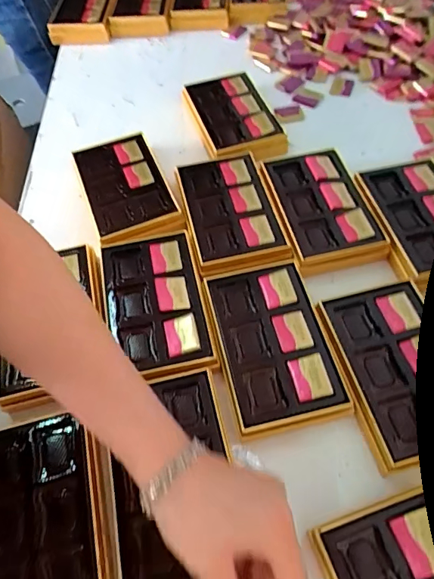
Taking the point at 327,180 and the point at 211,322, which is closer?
the point at 211,322

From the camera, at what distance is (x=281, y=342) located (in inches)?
16.09

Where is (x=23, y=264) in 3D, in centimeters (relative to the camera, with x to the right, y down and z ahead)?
(-12.1, -1.6, 26.8)

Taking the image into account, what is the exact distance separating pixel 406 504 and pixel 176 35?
0.80m

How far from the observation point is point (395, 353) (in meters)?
0.40

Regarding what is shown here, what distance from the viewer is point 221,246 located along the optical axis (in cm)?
48.2

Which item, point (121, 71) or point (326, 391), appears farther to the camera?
point (121, 71)

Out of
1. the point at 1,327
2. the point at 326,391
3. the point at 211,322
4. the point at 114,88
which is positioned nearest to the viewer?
the point at 1,327

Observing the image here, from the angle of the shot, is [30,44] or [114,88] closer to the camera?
[114,88]

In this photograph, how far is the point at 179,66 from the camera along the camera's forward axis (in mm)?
732

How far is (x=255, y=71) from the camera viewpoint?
723 mm

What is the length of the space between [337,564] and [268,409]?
0.408 ft

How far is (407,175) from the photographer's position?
52.2 centimetres

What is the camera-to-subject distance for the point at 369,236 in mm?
474

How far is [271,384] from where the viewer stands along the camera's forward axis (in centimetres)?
39.2

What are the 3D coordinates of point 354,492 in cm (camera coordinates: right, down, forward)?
(11.8, 17.5, 36.9)

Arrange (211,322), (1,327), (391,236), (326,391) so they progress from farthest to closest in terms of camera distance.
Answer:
(391,236), (211,322), (326,391), (1,327)

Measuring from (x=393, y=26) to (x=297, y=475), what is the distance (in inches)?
29.23

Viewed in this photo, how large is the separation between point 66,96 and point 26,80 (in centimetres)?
122.7

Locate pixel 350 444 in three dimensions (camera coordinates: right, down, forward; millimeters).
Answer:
(120, 138, 384)

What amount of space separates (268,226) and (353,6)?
0.57 meters

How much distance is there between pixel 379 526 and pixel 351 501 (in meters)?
0.04

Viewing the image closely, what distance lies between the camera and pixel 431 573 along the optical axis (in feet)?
1.00
